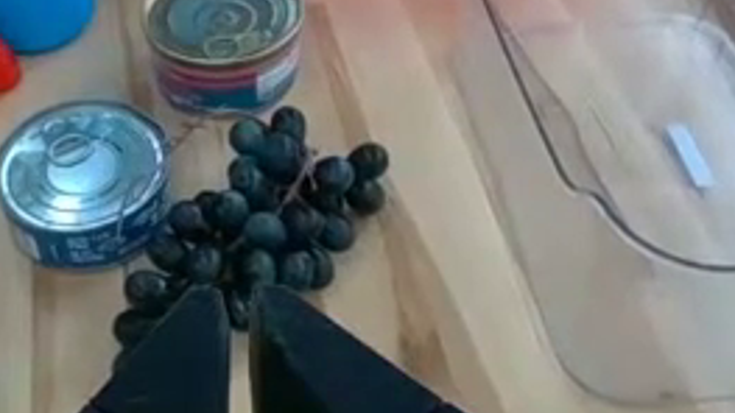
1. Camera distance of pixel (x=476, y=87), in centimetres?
51 centimetres
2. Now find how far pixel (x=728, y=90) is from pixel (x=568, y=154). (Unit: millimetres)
98 millimetres
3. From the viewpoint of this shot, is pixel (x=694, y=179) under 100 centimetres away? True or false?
True
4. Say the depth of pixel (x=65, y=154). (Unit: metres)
0.41 metres
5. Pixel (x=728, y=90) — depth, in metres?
0.51 metres
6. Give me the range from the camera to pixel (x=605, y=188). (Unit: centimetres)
46 centimetres
